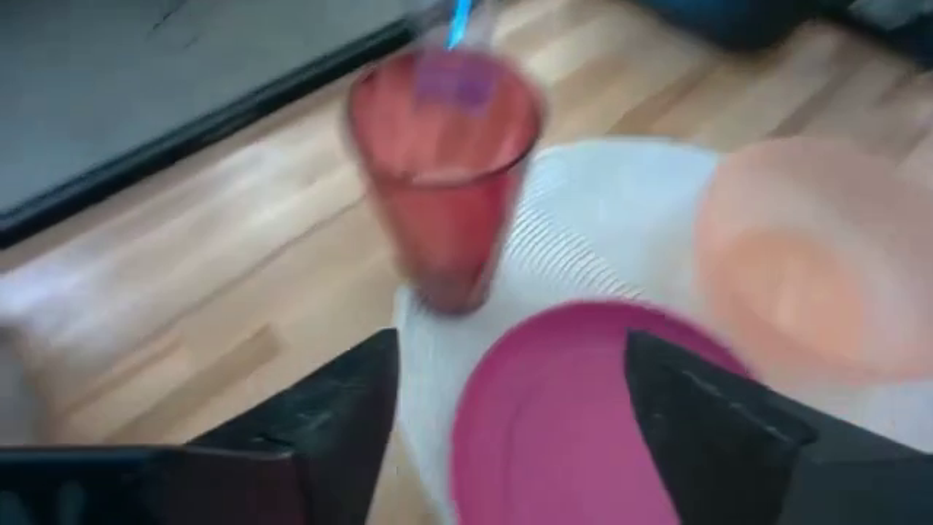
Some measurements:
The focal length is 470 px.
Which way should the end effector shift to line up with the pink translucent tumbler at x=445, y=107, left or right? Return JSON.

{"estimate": "left"}

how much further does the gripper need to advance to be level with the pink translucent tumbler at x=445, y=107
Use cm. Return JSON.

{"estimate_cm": 16.5}

